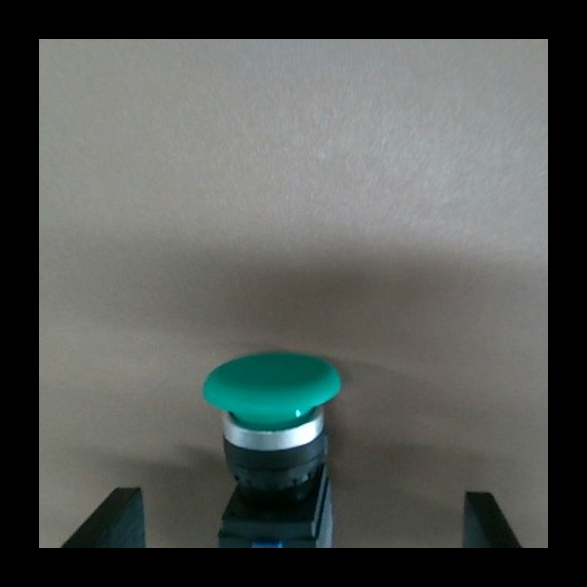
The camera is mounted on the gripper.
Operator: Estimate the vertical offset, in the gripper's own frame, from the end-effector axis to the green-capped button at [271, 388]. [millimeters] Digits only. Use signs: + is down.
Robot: -39
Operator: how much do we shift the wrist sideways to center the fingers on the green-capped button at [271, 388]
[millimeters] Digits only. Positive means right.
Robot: -9
